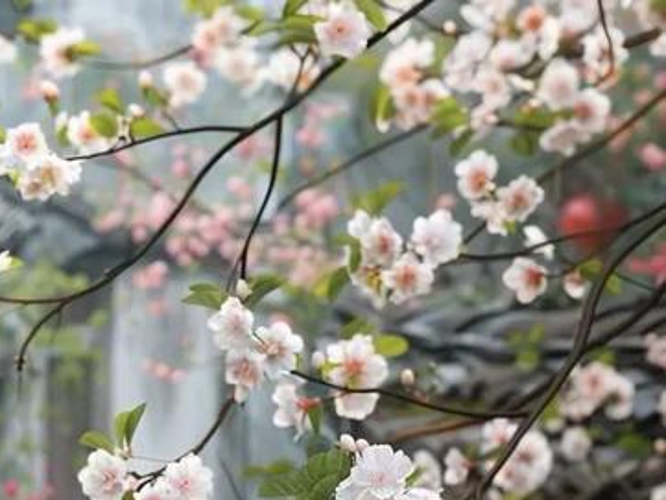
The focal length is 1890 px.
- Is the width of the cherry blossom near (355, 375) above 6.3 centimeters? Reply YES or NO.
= NO
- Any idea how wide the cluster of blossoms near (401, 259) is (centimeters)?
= 5.9
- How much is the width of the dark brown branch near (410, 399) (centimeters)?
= 0.4
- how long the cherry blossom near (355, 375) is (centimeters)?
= 4.1
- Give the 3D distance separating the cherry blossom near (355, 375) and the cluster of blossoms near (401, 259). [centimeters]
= 6.7
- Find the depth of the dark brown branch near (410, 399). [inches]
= 35.0
